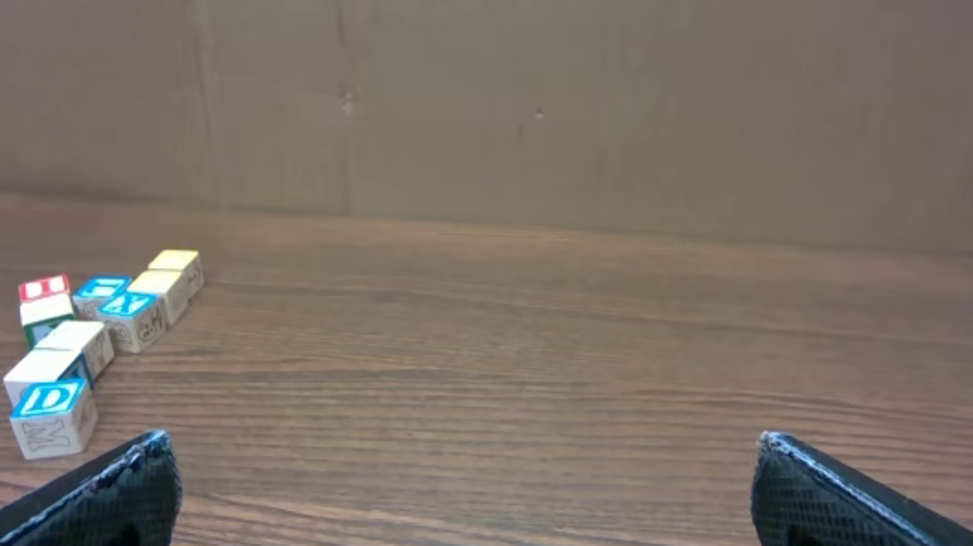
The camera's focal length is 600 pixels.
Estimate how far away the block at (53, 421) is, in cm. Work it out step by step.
Real size: about 4.0 cm
Opposite edges: (48, 383), (58, 454)
Size in the image = sqrt((58 - 48)^2 + (454 - 383)^2) = 72 px
Distance from the camera = focal length * real size / size in the image = 600 * 4.0 / 72 = 33.3 cm
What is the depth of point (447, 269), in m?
0.539
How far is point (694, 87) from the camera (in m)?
0.558
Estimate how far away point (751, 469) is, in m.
0.336
